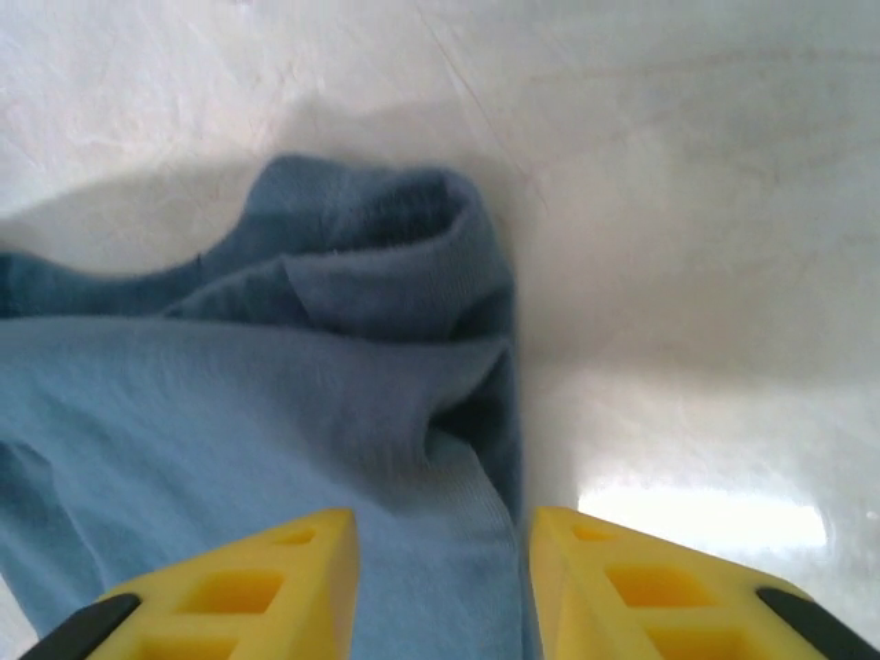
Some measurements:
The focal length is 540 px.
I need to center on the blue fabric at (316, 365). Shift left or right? Left
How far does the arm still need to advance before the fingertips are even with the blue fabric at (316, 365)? 23 millimetres
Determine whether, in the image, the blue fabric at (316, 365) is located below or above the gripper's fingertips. Above
